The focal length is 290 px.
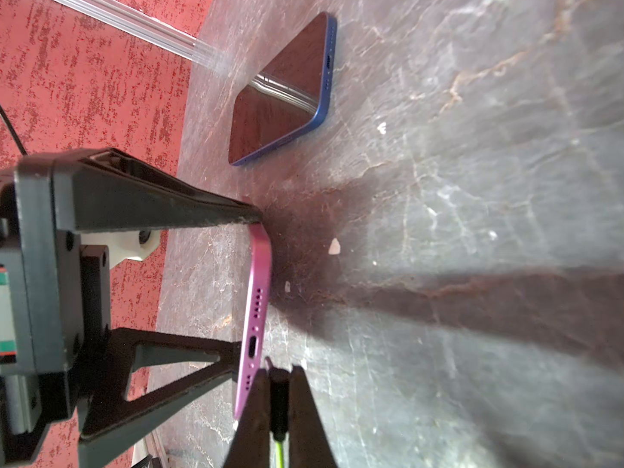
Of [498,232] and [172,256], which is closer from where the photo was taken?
[498,232]

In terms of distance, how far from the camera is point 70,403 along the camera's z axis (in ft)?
0.380

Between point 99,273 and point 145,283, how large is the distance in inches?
20.14

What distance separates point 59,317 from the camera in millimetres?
86

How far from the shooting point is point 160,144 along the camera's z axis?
2.008 feet

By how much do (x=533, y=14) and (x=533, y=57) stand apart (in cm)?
1.4

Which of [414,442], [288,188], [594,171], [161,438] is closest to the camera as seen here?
[594,171]

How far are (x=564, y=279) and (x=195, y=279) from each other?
353 mm

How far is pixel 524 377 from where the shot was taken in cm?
8.9

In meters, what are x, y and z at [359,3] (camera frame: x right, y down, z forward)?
(0.026, -0.124, 0.167)

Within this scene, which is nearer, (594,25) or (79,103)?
(594,25)

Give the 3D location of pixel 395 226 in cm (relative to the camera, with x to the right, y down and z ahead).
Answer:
(3.4, -0.3, 12.9)

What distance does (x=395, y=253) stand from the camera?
4.99 inches

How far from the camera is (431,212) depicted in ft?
0.383

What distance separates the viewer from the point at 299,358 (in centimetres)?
16.8

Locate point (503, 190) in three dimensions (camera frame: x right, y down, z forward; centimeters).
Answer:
(5.9, -1.3, 9.9)

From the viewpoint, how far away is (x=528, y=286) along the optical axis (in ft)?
0.299

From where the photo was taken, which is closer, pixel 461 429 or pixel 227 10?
pixel 461 429

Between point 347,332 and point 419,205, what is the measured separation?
0.209 feet

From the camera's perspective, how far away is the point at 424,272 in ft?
0.381

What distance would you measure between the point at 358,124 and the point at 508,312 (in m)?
0.102

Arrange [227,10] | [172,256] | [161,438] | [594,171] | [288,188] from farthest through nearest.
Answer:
[172,256], [227,10], [161,438], [288,188], [594,171]

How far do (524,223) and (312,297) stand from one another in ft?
0.334
